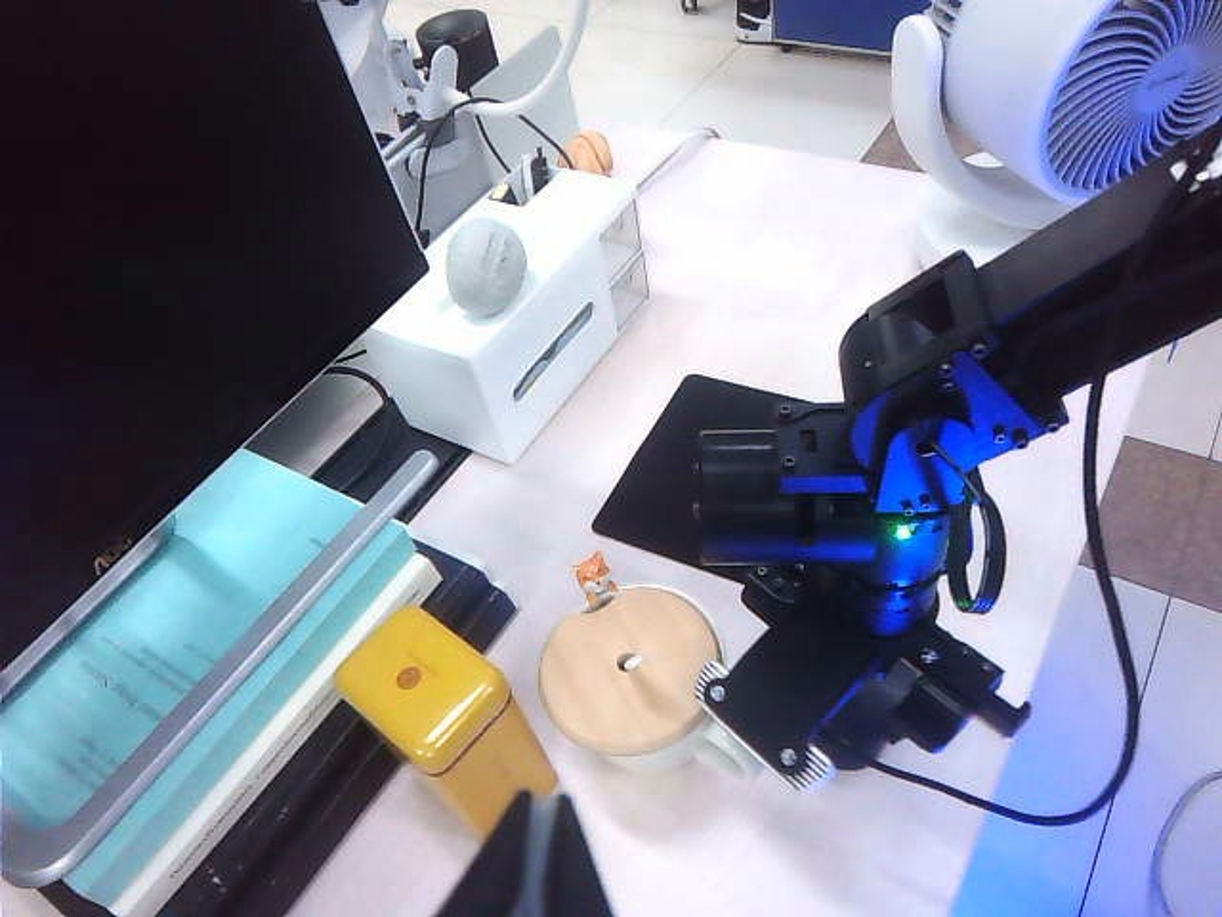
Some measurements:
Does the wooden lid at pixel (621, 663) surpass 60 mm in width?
Yes
